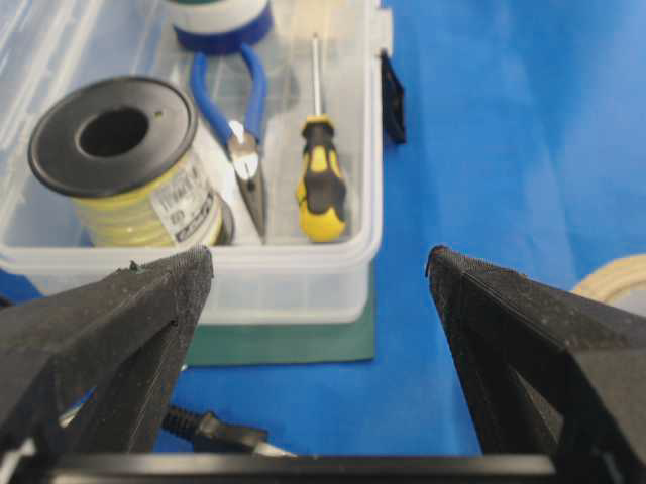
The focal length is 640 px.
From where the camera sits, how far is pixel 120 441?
0.403 ft

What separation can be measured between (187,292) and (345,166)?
0.841 ft

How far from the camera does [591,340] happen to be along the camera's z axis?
3.77 inches

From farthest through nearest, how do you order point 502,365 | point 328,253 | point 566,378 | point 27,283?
1. point 27,283
2. point 328,253
3. point 502,365
4. point 566,378

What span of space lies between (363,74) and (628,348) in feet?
0.891

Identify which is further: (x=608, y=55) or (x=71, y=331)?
(x=608, y=55)

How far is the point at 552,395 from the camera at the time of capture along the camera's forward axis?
0.095m

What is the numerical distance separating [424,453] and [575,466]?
0.223 meters

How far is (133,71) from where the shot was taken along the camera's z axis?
44.6 cm

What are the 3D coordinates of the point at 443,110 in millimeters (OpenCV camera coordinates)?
(86, -84, 420)

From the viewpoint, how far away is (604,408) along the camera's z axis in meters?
0.087

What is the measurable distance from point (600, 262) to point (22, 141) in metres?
0.315

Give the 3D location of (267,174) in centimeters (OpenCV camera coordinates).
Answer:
(-2.7, -3.9, 39.7)

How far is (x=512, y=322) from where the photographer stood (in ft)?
0.360

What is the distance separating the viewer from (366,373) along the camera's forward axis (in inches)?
12.82

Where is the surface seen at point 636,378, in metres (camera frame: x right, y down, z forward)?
(0.045, 0.019, 0.088)

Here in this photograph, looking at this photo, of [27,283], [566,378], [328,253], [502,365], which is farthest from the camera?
[27,283]

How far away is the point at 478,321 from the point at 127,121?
24.0 centimetres

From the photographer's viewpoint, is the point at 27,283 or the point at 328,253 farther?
the point at 27,283

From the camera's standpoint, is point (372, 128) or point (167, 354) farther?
point (372, 128)

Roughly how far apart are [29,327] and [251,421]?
0.235 metres

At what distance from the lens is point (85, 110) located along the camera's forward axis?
0.316 metres

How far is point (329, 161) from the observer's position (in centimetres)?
36.5
